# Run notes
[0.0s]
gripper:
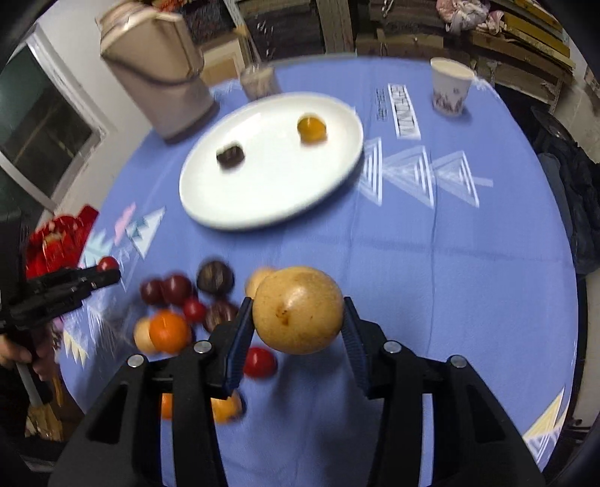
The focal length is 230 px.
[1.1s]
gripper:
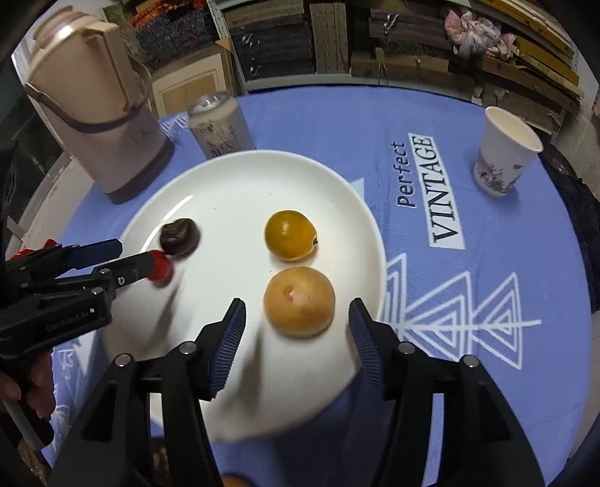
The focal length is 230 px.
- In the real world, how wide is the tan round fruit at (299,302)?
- 4.4 cm
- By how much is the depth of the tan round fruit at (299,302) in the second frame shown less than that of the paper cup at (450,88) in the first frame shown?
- 9.2 cm
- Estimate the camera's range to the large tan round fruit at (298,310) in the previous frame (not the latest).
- 9.5 cm
